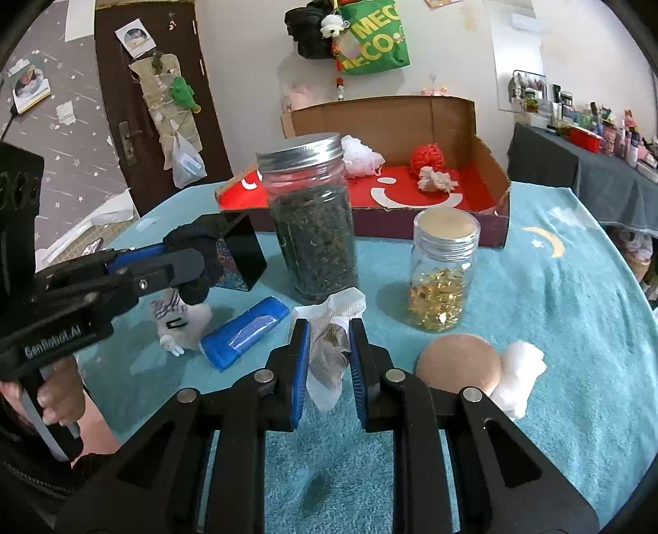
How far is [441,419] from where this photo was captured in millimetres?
62

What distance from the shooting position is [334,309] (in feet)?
0.43

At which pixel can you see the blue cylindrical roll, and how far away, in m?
[243, 333], 0.178 m

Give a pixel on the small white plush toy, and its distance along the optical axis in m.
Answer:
[181,325], 0.181 m

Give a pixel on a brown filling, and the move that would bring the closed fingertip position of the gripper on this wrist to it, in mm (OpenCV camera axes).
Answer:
[329,353], offset (0, 8, -11)

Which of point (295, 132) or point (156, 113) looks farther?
point (156, 113)

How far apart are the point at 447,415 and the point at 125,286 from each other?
140 mm

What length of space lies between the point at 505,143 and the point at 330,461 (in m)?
1.44

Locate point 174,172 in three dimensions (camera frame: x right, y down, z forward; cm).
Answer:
(-89.1, -52.1, 122.3)

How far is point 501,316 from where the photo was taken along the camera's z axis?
158mm

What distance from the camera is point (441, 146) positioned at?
394mm

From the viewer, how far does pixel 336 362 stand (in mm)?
116

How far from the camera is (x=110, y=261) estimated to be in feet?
0.39

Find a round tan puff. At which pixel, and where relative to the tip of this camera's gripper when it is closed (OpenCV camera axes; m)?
(457, 362), offset (0.075, 0.022, -0.003)

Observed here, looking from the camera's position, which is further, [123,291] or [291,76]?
[291,76]

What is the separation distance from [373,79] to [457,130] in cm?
96.8

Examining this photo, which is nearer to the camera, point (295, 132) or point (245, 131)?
point (295, 132)

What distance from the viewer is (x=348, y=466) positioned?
10.3 cm

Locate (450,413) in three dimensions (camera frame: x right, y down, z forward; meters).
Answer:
(0.038, 0.047, 0.061)

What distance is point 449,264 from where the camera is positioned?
0.433 ft

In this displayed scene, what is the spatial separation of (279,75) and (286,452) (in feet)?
5.31

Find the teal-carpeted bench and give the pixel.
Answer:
(555, 312)
